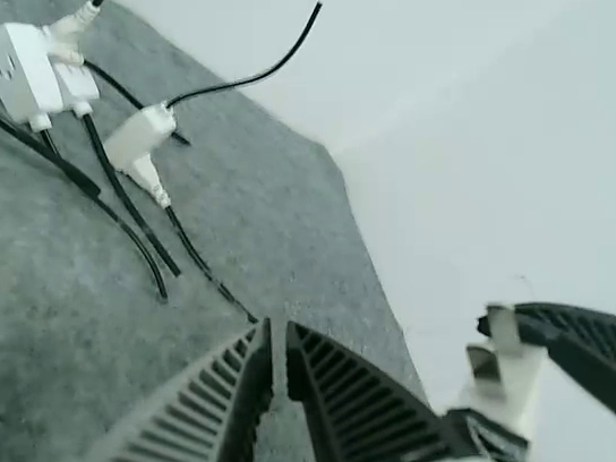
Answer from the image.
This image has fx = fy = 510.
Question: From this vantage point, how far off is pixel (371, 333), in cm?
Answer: 60.9cm

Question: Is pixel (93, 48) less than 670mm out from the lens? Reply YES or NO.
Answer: YES

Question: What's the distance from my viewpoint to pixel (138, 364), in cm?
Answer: 29.2cm

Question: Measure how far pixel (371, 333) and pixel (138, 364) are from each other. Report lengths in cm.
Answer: 36.4cm

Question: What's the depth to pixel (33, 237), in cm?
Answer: 27.6cm

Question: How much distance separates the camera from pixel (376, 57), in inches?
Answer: 26.6in

